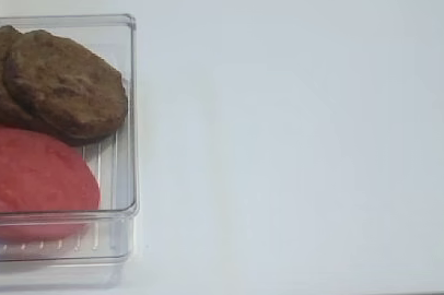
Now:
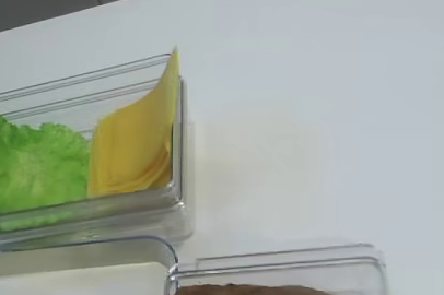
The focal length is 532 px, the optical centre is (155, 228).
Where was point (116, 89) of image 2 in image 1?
out of view
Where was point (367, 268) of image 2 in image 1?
[122, 28]
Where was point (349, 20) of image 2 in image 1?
out of view
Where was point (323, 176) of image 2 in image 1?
[104, 10]
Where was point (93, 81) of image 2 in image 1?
out of view
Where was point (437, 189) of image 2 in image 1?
[186, 23]
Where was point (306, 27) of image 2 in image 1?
out of view
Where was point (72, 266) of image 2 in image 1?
out of view
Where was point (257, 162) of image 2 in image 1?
out of view
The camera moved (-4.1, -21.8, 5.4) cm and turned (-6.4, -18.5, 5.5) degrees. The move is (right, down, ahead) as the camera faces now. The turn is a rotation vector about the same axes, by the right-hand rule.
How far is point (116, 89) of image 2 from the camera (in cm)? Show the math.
In image 1: out of view, so can't triangulate
Depth by eye: about 54.0 cm
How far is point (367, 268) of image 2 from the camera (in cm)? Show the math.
In image 1: (122, 28)
Lens distortion: small
Without the rotation = (122, 28) rotated by (6.4, 18.5, -5.5) degrees = (276, -54)
Parallax in y = -54 - 268 = -322 px
Pixels from centre = -54 - 228 = -282 px
Depth = (focal length * move down - pixels from centre * move ahead) / parallax = (532 * (-21.8) - (-282) * 5.4) / (-322) = (-11597.6 - (-1522.8)) / (-322) = -10074.8 / (-322) = 31.3 cm
